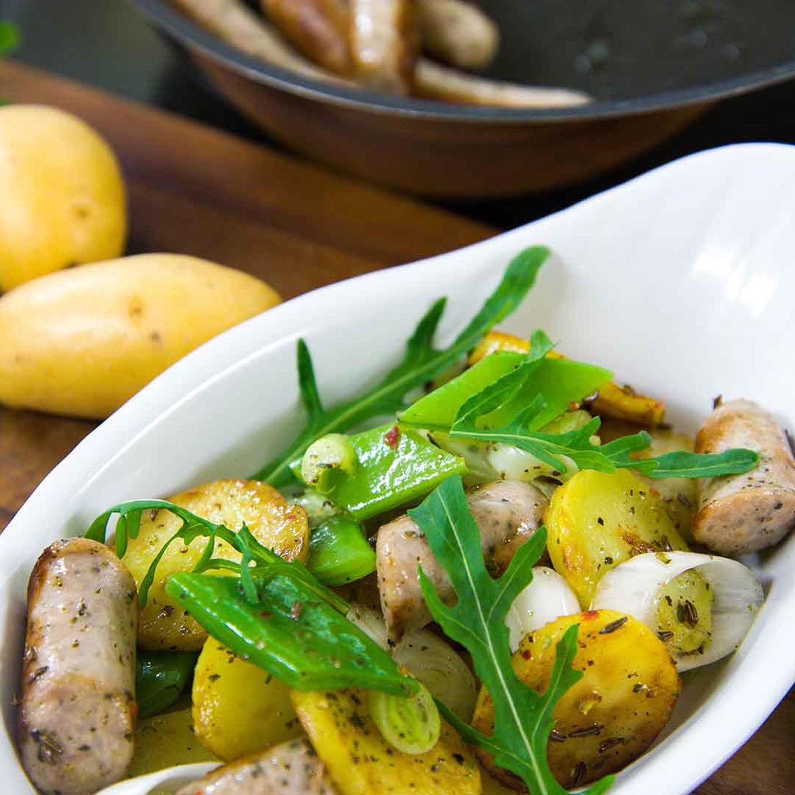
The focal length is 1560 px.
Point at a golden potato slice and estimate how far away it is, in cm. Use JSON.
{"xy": [598, 697], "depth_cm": 31.1}
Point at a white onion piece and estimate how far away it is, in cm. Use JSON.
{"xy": [667, 566], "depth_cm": 32.3}
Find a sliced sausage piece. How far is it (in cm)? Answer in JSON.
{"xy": [413, 550], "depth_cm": 31.7}
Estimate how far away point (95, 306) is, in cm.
40.5
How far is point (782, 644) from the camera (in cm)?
31.3
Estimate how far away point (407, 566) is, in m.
0.314
